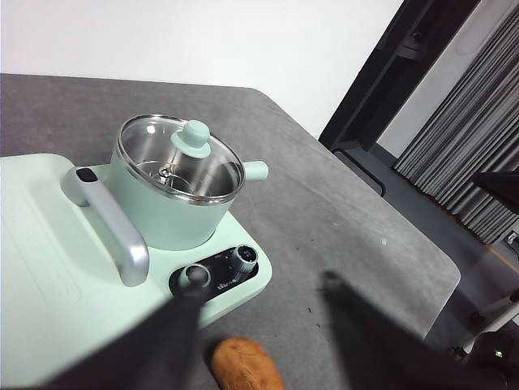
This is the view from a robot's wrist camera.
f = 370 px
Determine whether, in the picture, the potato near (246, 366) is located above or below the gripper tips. below
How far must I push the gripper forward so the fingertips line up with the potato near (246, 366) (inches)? 7.9 inches
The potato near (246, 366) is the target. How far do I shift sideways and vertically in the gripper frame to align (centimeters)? left by 2.2 centimeters; down by 23.7 centimeters
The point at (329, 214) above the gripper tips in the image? yes
